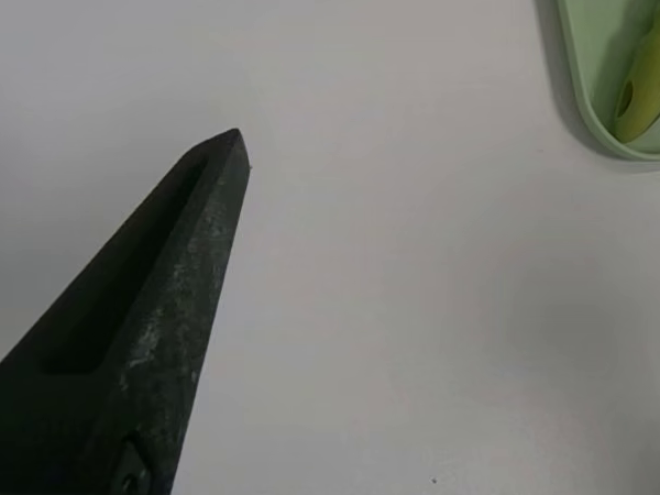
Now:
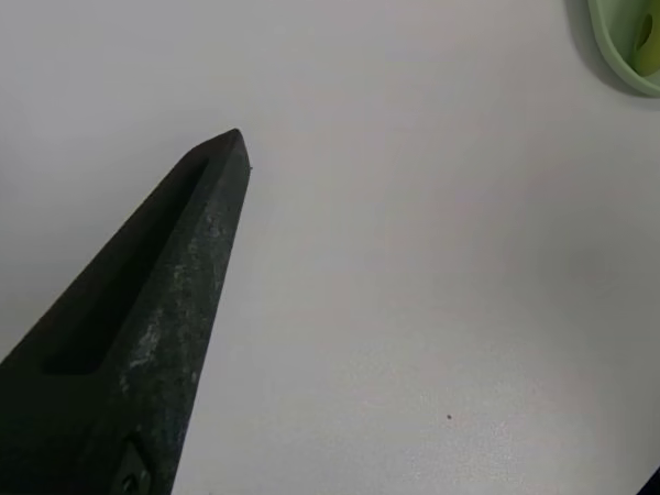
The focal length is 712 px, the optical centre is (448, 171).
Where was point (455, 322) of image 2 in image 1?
[439, 388]
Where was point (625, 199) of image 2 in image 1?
[606, 262]
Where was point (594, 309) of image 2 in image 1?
[575, 371]
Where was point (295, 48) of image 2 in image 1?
[284, 125]
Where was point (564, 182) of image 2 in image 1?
[546, 247]
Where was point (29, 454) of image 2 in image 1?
on the gripper
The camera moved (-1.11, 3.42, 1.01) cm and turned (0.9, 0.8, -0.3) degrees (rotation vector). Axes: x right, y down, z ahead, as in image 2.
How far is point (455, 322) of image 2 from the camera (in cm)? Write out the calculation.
In image 1: (439, 388)
Lens distortion: small
Without the rotation = (439, 388) rotated by (-0.9, -0.8, 0.3) degrees = (428, 400)
Parallax in y = 400 - 322 = 78 px
Pixels from centre = 400 - 171 = 229 px
Depth = (focal length × move down - pixels from centre × move ahead) / parallax = (712 × 3.42 - 229 × 1.01) / 78 = (2435.04 - 231.29) / 78 = 2203.75 / 78 = 28.3 cm
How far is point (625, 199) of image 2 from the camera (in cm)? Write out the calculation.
In image 1: (606, 262)
Lens distortion: small
Without the rotation = (606, 262) rotated by (-0.9, -0.8, 0.3) degrees = (595, 274)
Parallax in y = 274 - 199 = 75 px
Pixels from centre = 274 - 171 = 103 px
Depth = (focal length × move down - pixels from centre × move ahead) / parallax = (712 × 3.42 - 103 × 1.01) / 75 = (2435.04 - 104.03) / 75 = 2331.01 / 75 = 31.1 cm
